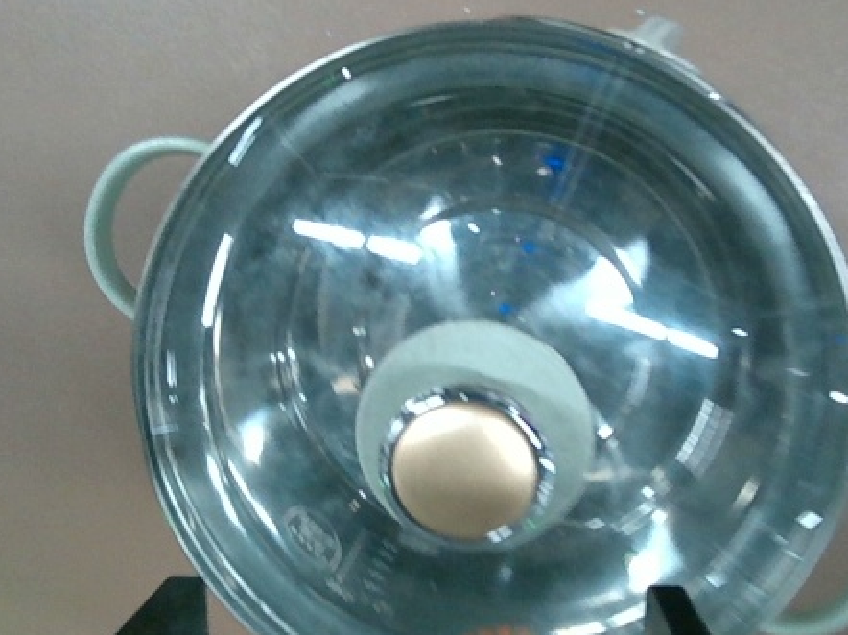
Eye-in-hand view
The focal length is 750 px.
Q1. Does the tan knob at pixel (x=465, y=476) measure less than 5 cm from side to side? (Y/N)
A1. Y

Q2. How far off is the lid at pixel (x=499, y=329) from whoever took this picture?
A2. approximately 20.4 cm

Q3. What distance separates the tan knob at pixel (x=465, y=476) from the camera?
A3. approximately 18.3 cm

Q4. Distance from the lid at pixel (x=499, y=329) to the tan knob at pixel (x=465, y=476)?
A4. approximately 4.3 cm

